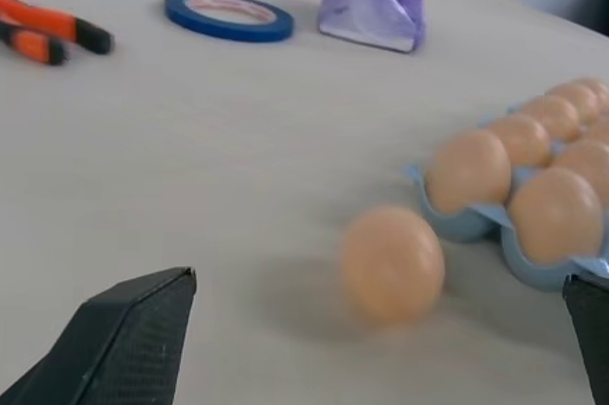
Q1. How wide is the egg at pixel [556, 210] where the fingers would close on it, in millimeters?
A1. 35 mm

